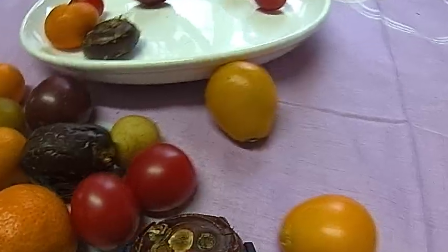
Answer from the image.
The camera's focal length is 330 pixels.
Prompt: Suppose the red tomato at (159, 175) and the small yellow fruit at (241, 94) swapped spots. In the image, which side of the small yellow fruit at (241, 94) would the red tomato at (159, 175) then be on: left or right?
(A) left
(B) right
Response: B

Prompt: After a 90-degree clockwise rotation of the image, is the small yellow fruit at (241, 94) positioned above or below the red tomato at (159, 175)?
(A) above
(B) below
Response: B

